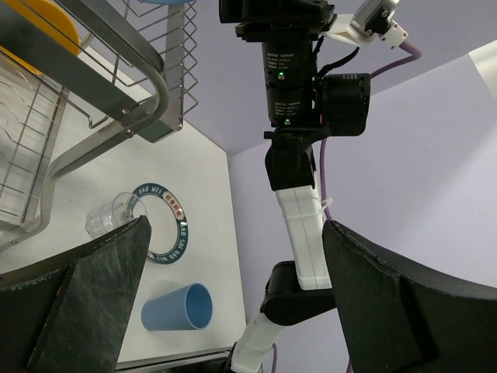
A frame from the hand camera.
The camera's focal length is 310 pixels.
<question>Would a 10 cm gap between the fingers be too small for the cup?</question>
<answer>No</answer>
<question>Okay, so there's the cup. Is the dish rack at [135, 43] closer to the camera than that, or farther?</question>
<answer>Closer</answer>
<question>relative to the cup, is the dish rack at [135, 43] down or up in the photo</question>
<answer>Up</answer>
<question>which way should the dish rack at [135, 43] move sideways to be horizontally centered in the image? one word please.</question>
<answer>Right</answer>
